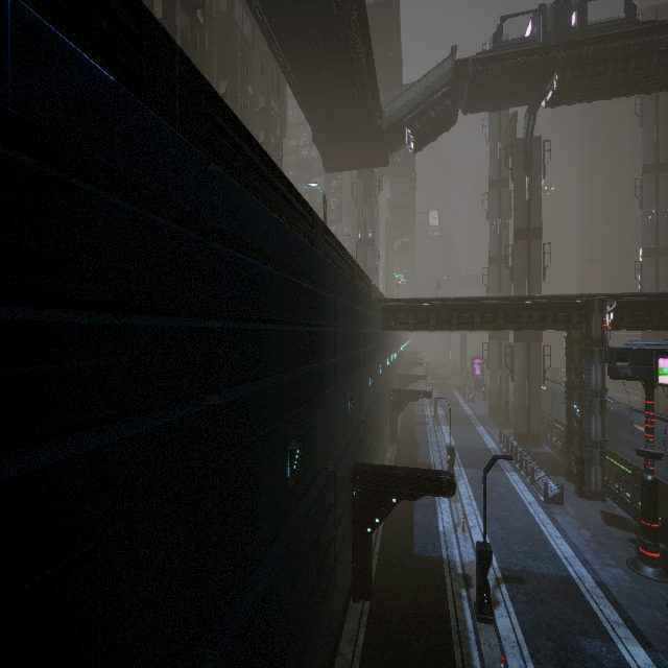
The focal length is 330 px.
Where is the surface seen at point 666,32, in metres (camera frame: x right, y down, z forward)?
(22.08, -20.00, 22.19)

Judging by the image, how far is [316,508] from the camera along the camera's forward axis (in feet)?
26.1

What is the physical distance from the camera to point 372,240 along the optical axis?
1697 inches

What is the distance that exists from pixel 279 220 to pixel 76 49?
3551 millimetres

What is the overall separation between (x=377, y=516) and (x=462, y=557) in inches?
225

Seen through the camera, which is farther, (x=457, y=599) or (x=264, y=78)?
(x=264, y=78)

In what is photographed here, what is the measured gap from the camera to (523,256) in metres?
29.5

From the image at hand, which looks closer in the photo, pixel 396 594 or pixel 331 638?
pixel 331 638

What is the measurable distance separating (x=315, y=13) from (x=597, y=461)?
29139 mm

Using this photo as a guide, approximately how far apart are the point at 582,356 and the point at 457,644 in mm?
17292

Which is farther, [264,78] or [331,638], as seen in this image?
[264,78]

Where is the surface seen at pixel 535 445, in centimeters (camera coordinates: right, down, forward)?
(1765, 971, 2919)

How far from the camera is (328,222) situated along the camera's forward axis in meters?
64.6

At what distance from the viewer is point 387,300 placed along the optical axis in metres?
21.3

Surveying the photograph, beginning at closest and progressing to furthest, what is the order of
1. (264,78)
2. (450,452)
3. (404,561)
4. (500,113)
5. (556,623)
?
(556,623) < (404,561) < (450,452) < (264,78) < (500,113)

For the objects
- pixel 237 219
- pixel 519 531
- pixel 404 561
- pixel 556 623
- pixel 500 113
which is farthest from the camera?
pixel 500 113

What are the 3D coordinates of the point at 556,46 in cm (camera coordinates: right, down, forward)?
(1559, -2011, 2336)

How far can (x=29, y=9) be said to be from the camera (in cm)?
204

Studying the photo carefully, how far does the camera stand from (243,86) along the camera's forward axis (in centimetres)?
2434

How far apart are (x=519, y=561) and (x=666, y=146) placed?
150 feet

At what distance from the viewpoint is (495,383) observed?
130 ft

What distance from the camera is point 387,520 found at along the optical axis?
17703 millimetres

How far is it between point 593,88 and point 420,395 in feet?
87.3
